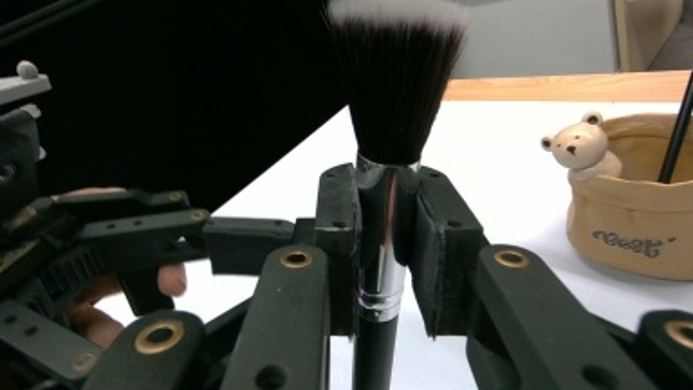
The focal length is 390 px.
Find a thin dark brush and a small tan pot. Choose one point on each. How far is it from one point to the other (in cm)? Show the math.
Thin dark brush: pixel (397, 31), depth ≈ 6.8 cm
Small tan pot: pixel (648, 226), depth ≈ 21.0 cm
Gap in the image plane ≈ 16.4 cm
Depth gap = 21.0 - 6.8 = 14.2 cm
Straight-line distance = √(gap in the image plane² + depth gap²) = √(16.4² + 14.2²) = 21.7 cm
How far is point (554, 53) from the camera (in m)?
1.43
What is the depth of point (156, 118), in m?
1.18
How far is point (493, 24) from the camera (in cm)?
150.2
